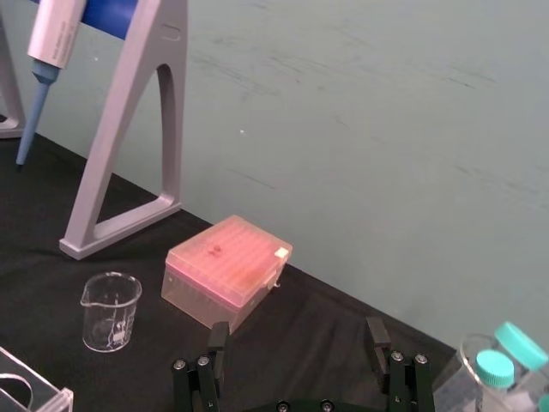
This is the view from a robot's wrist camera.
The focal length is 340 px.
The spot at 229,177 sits 754 millimeters from the camera.
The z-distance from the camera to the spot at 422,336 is 396 millimeters.
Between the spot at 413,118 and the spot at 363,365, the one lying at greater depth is the spot at 413,118.
